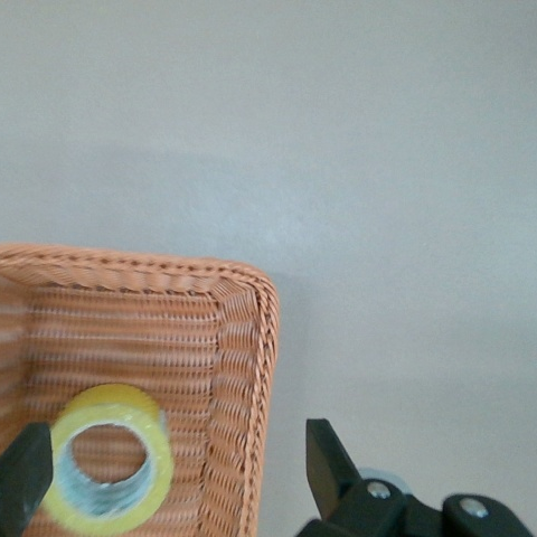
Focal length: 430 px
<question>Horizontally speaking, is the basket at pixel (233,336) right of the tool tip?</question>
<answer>Yes.</answer>
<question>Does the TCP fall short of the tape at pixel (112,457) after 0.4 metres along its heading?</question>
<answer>No.</answer>
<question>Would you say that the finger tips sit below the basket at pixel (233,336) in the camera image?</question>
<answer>Yes.</answer>
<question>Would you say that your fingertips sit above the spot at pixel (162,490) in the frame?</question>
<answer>Yes.</answer>
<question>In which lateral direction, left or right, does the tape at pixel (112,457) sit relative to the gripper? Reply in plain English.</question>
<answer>The tape at pixel (112,457) lies to the gripper's left.</answer>
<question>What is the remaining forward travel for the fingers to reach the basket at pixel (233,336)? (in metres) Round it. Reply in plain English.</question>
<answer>Measured along the approach axis, the fingertips are short of the basket at pixel (233,336) by 0.22 metres.</answer>
